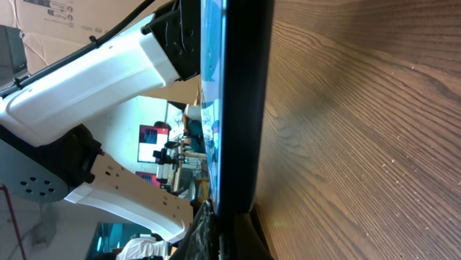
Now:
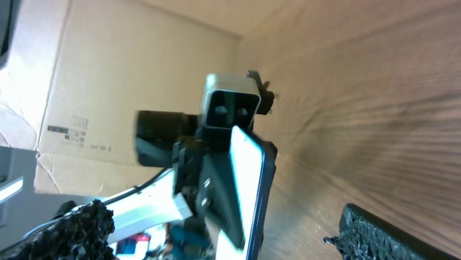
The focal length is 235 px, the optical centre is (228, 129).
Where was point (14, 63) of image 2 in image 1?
out of view
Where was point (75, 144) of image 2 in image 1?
[63, 22]
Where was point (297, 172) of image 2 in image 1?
[367, 70]
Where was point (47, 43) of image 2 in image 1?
out of view
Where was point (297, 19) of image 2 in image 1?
out of view
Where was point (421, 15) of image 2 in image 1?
out of view
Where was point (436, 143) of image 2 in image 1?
out of view
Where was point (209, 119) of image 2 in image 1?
moved
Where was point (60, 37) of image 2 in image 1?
out of view
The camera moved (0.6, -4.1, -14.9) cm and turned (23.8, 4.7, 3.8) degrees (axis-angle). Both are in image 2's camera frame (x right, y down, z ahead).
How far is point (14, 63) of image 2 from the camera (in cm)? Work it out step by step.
Same point in image 1: out of view, so can't triangulate
Depth ≈ 78.1 cm
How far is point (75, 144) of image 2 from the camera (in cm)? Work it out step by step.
Same point in image 1: (63, 22)
Lens distortion: small
Without the rotation = (63, 22) rotated by (-23.8, -4.7, -3.8) degrees = (45, 134)
Shift in x = 45 - 75 = -30 px
Pixels from centre = 45 - 228 = -183 px
Depth = (focal length × move right - pixels from centre × move ahead) / shift = (235 × 0.6 - (-183) × (-14.9)) / (-30) = (141 - 2726.7) / (-30) = -2585.7 / (-30) = 86.2 cm
